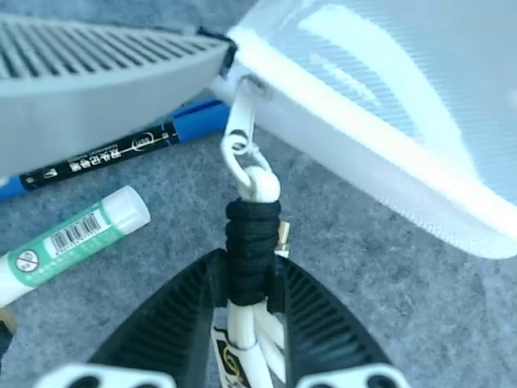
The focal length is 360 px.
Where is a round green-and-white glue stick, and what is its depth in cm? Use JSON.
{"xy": [73, 243], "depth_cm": 16.2}
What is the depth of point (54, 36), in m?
0.078
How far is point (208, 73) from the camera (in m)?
0.104
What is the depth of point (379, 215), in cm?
18.9
